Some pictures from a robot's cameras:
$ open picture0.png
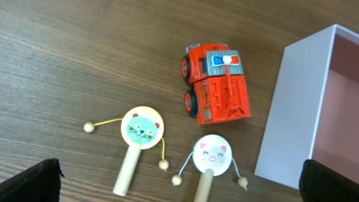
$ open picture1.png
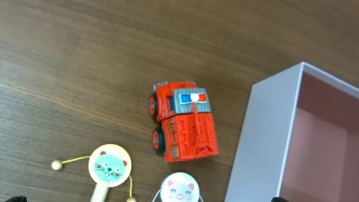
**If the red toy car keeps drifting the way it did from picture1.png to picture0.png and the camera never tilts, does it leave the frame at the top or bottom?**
top

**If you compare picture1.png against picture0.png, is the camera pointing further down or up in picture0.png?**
down

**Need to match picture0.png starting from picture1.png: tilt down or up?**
down

